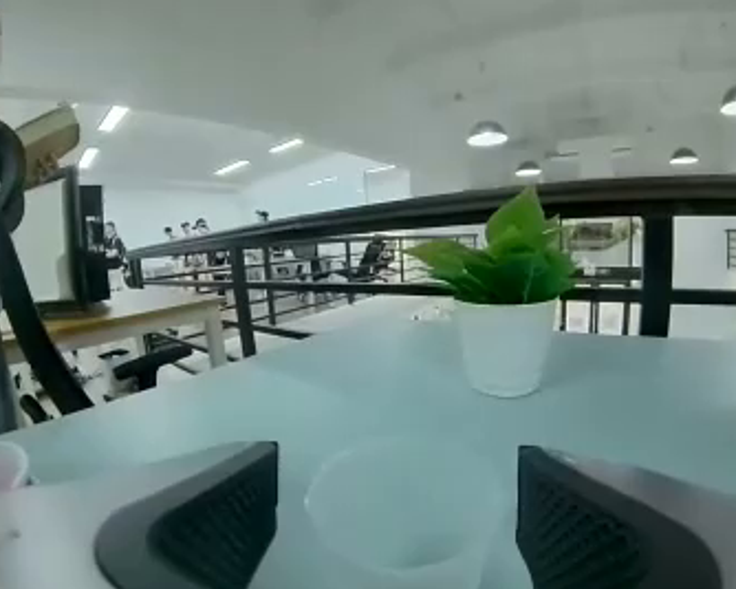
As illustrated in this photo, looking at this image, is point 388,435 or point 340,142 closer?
point 388,435

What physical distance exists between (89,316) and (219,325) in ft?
1.492

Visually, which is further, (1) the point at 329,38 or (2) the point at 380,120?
(2) the point at 380,120

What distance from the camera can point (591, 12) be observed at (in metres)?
2.643

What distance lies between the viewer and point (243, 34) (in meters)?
2.710

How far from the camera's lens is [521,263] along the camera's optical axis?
0.963ft

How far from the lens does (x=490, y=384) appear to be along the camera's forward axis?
12.85 inches

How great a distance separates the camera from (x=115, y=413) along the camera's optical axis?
33.3 cm

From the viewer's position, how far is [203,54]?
2.508 metres

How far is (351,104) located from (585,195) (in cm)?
428.5

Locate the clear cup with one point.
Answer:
(397,543)

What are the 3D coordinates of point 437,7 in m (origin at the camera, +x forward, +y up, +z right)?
(3.102, 3.342, 0.753)

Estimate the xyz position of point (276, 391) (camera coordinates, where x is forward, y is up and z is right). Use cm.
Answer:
(39.1, -11.7, -11.2)

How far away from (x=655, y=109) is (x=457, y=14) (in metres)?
3.414

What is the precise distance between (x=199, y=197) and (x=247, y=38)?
3168 mm

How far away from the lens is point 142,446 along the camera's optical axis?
0.891 feet

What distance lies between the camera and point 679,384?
28.4 centimetres

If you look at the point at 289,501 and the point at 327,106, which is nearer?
the point at 289,501
